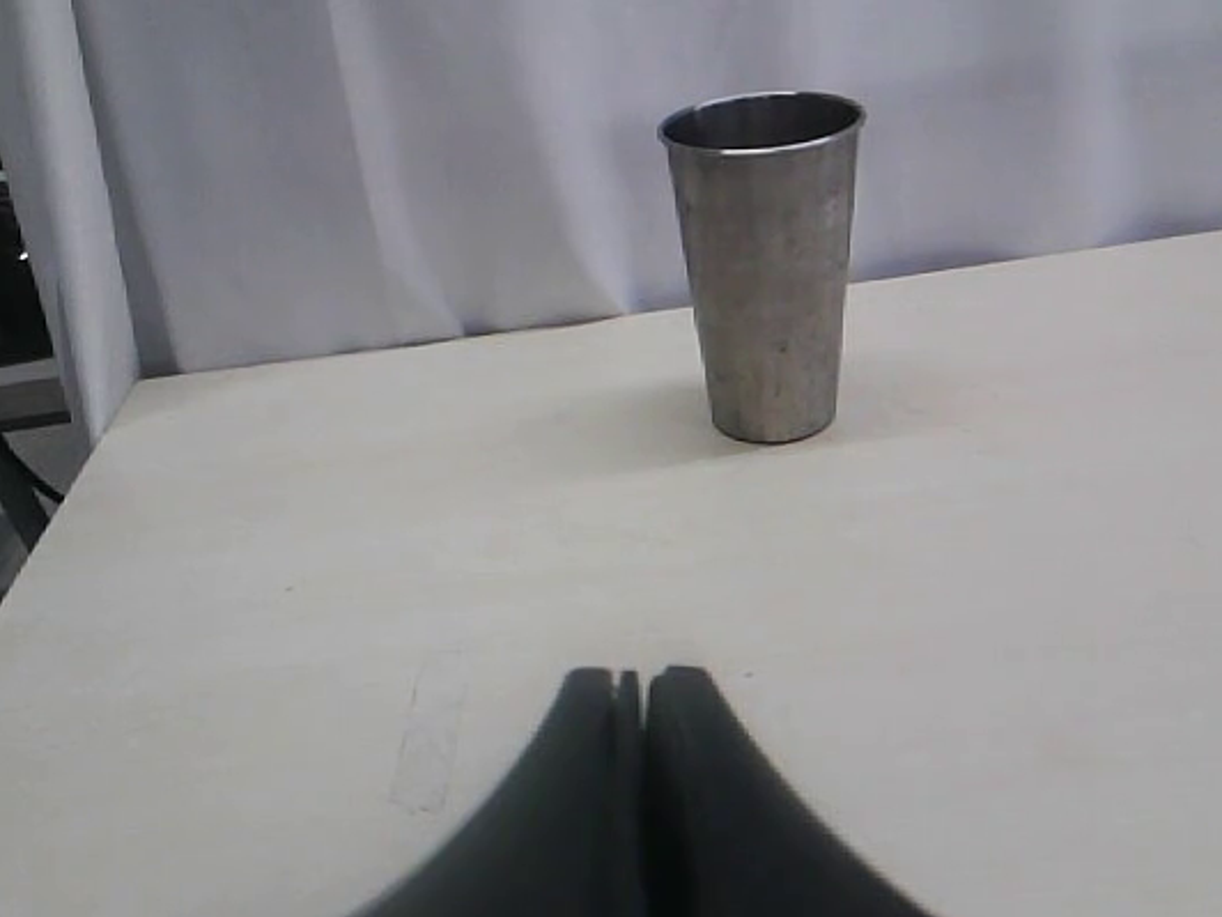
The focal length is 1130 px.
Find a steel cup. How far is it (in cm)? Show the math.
Position in the image: (770, 276)
Edge pixels: (756, 92), (819, 433)
Span in the image = √((819 − 756)² + (433 − 92)²) = 347 px
Physical span ≈ 16.1 cm
Distance from the camera = focal length × physical span / span in the image = 1130 × 16.1 / 347 = 52.4 cm
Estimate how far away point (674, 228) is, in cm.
66.5
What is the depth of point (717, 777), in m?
0.090
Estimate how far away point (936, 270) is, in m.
0.703
